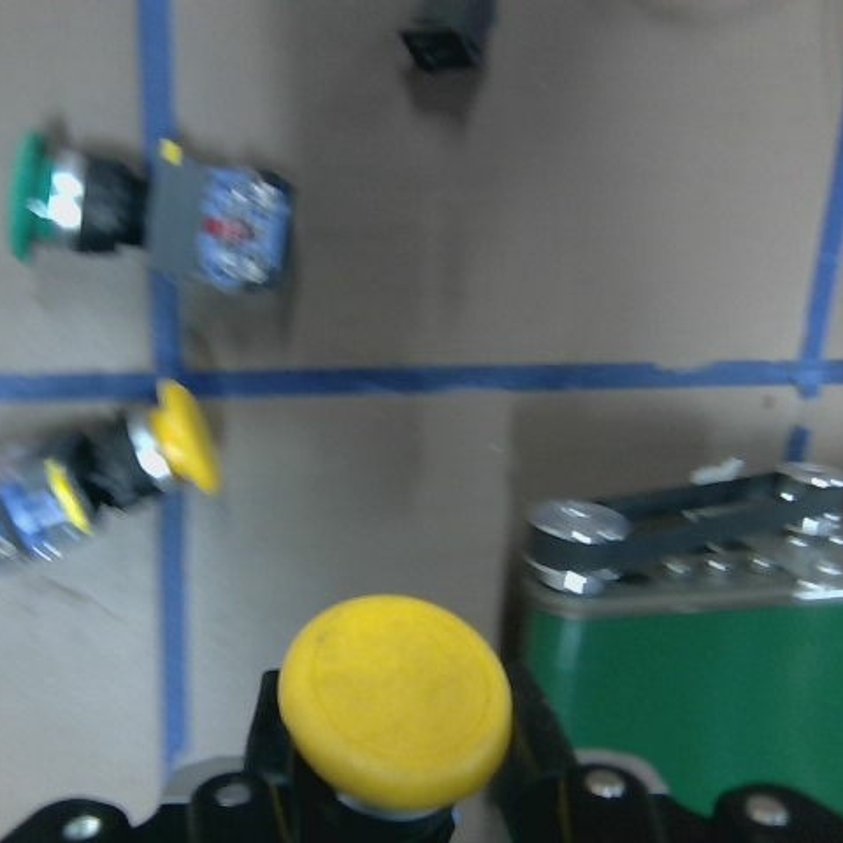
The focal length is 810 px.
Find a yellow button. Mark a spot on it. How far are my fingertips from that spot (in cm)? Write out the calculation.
Where the fingertips would meet: at (392, 716), depth: about 16.0 cm
Yellow button: at (392, 692), depth: about 12.9 cm
Forward = object depth - fingertip depth = 12.9 - 16.0 = -3.1 cm
Right of the fingertips: about -0.2 cm
Down from the fingertips: about -1.5 cm
Total distance = sqrt(forward^2 + right^2 + down^2) = sqrt((-3.1)^2 + (-0.2)^2 + (-1.5)^2) = 3.4 cm
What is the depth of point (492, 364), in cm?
28.9
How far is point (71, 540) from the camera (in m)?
0.25
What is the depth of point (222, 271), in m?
0.24
